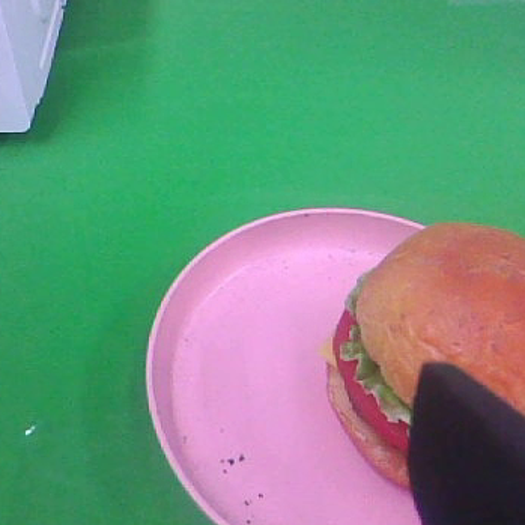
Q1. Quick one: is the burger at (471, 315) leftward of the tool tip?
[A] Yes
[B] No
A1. B

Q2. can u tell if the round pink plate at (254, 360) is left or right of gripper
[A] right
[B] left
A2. A

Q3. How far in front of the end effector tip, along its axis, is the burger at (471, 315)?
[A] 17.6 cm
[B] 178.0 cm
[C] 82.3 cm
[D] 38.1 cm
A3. A

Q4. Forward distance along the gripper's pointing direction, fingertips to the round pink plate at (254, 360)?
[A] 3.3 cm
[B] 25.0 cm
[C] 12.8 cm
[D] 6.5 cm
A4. B

